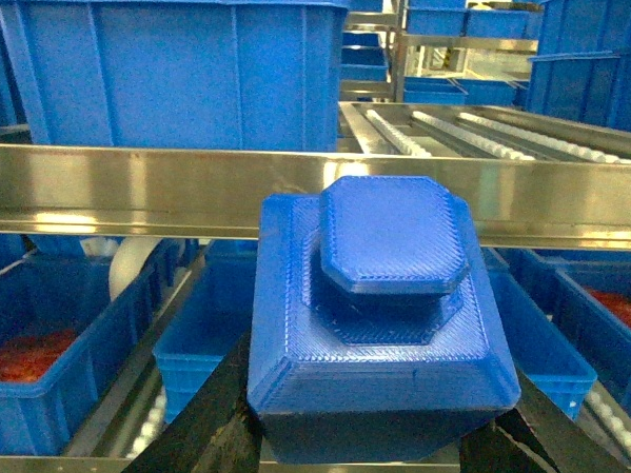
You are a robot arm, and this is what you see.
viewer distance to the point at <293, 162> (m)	0.425
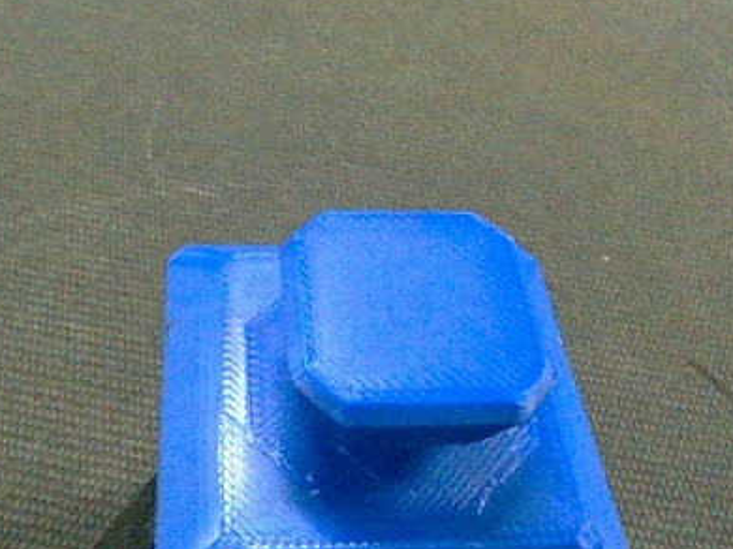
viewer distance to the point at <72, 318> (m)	0.161
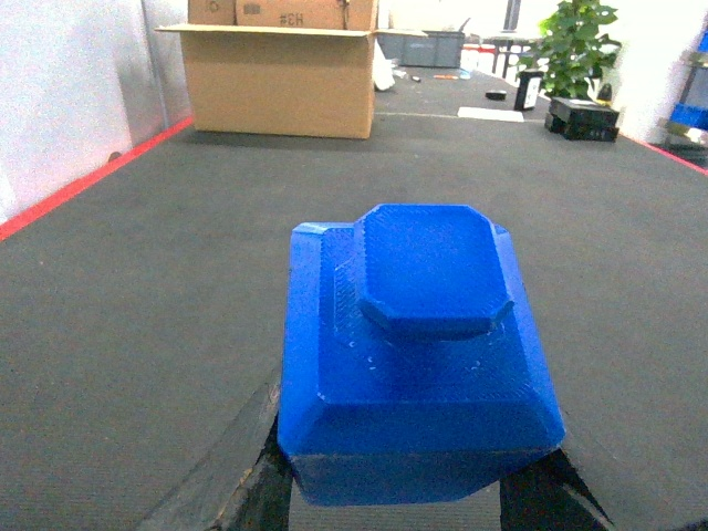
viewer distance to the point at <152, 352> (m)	0.429
